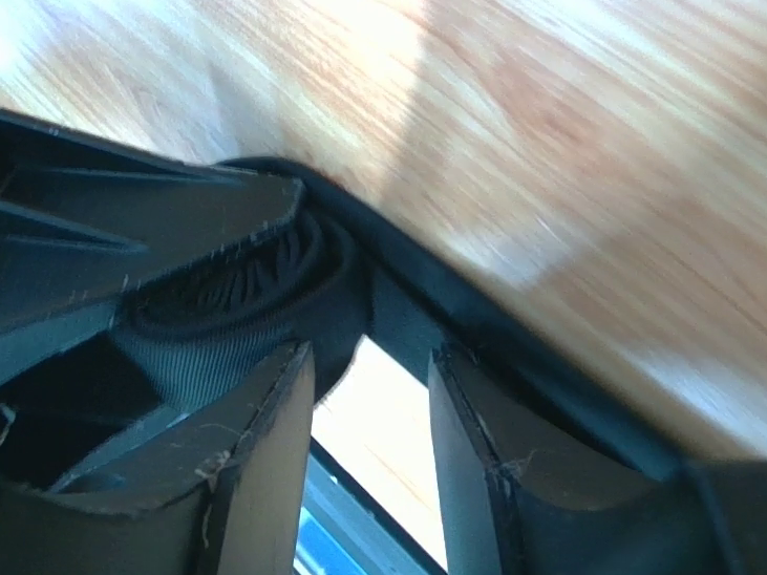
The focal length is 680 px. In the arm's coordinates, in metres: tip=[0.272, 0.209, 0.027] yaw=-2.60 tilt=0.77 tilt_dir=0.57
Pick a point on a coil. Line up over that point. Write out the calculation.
Coil: pixel (235, 278)
Spot straight below the gripper: (418, 306)
Gap right in the picture ≈ -0.027 m
Gap up in the picture ≈ 0.014 m
Picture right, in the arm's axes = (cos(yaw), sin(yaw)) = (cos(-2.60), sin(-2.60)) = (-0.857, -0.516)
Picture up, in the arm's axes = (-sin(yaw), cos(yaw)) = (0.516, -0.857)
Move = gap right × picture right + gap up × picture up = -0.027 × (-0.857, -0.516) + 0.014 × (0.516, -0.857) = (0.030, 0.002) m
Goal = tip + move = (0.272, 0.209) + (0.030, 0.002) = (0.302, 0.211) m
Length of the move = √(0.030² + 0.002²) = 0.030 m
Lined up already (within 0.02 m)? 0.030 ≥ 0.02, so no
